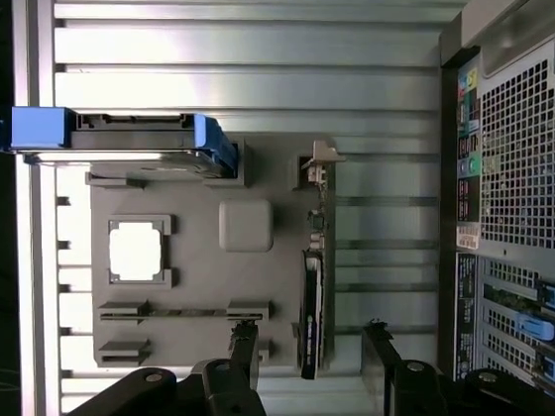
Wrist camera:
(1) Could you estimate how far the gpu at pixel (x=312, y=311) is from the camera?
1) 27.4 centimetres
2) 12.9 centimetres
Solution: 1
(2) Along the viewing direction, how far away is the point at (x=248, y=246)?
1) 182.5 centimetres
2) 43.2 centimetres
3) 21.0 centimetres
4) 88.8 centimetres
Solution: 3
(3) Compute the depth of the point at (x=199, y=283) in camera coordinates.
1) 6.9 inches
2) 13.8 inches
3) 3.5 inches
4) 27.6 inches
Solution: 2
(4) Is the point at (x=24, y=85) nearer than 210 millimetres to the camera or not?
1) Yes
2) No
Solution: 2
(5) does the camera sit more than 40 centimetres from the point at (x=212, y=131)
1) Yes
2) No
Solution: 2
